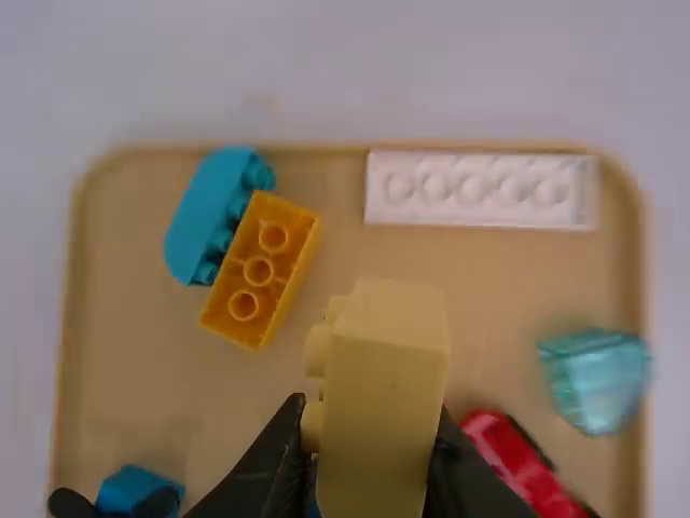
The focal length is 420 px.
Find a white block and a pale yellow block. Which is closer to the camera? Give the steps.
White block: at (479, 191), depth ~ 17.7 cm
Pale yellow block: at (383, 416), depth ~ 7.4 cm
Comparison: 7.4 < 17.7
Closer to the camera: pale yellow block
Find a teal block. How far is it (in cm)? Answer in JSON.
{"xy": [596, 381], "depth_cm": 15.4}
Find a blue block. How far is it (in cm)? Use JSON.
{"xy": [202, 222], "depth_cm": 17.2}
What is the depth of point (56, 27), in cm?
21.8
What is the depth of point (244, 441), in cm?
19.9
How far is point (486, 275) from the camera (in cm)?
18.9
